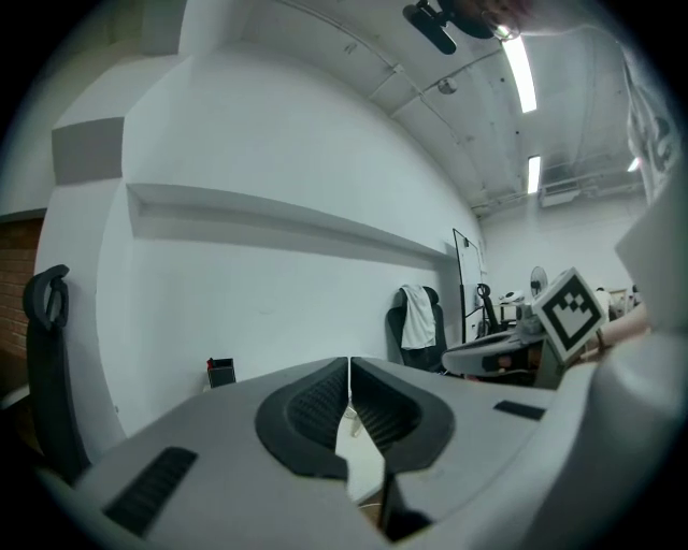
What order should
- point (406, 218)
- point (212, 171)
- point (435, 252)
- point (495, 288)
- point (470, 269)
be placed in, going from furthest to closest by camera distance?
point (495, 288)
point (470, 269)
point (435, 252)
point (406, 218)
point (212, 171)

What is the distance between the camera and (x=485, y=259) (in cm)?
362.4

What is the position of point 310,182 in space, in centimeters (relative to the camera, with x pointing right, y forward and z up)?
(-16.4, 68.6, 43.3)

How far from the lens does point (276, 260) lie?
715 mm

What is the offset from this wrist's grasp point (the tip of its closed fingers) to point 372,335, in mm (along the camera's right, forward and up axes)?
(166, 889, -340)

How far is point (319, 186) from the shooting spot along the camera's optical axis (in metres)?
0.715

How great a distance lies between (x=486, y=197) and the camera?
9.683 feet

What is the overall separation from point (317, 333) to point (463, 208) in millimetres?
3574

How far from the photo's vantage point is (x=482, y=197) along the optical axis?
2970 millimetres

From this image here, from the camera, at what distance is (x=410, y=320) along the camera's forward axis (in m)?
1.044

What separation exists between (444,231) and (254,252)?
1.861m

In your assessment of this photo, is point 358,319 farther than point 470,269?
No

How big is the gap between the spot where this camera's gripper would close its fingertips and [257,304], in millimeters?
658

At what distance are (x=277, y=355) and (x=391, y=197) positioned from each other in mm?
1194

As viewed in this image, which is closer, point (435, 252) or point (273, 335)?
point (273, 335)

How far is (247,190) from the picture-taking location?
518mm

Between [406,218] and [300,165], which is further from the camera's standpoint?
[406,218]

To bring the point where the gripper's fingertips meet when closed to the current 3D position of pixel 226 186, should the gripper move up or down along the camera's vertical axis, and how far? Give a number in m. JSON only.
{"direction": "up", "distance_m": 0.378}

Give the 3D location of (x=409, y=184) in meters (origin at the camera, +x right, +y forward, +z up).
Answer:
(0.571, 1.291, 0.817)

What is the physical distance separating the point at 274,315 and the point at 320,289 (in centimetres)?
26.4

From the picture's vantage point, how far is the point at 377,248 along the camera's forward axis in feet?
3.732

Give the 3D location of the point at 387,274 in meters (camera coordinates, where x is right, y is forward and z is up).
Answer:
(0.309, 1.166, 0.003)

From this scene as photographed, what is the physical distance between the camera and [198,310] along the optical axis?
49.4cm

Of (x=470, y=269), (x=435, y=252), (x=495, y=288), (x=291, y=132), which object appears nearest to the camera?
(x=291, y=132)

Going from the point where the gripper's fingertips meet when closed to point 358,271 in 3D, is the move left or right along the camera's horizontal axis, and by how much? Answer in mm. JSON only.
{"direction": "right", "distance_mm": 73}

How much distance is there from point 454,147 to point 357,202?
248.5 centimetres

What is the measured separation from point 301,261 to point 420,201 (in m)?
1.268
